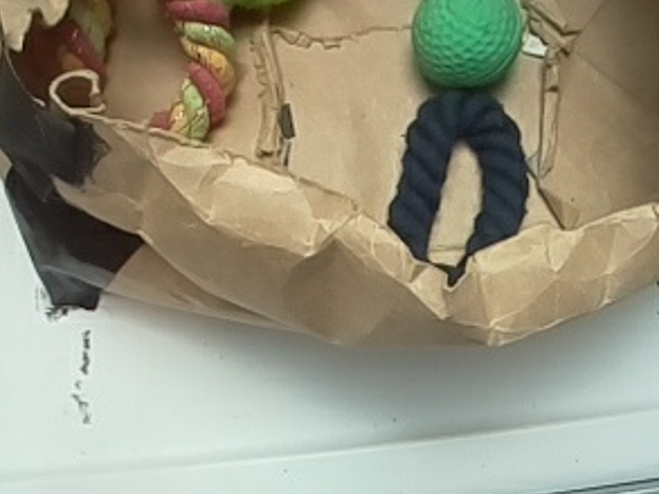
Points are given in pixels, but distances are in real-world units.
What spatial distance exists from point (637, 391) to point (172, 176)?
19.9 centimetres

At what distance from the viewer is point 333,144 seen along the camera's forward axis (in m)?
0.30

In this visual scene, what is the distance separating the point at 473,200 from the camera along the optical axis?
29.6 cm

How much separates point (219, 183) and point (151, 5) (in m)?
0.15

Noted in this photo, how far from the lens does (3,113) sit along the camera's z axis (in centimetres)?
20.5

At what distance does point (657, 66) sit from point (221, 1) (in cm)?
17.5

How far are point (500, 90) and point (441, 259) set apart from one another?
0.238 ft

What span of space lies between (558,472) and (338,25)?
0.655ft

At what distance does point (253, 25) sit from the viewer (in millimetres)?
311

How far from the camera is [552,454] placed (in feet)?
0.92

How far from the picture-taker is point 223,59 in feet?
0.94

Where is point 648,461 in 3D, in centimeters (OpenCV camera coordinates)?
(12.5, 8.3, 27.9)

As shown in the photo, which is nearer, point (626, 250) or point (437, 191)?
point (626, 250)

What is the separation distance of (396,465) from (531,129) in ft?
0.47

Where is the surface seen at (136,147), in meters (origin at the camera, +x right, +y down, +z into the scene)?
(-0.050, -0.026, 0.195)

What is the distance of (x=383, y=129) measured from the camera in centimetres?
30.3

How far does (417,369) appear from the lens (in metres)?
0.29

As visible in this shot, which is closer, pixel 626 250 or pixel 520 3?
pixel 626 250

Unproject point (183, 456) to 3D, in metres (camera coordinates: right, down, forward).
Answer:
(-0.057, 0.082, 0.284)

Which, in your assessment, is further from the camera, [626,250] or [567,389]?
[567,389]

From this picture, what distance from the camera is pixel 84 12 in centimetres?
29.4
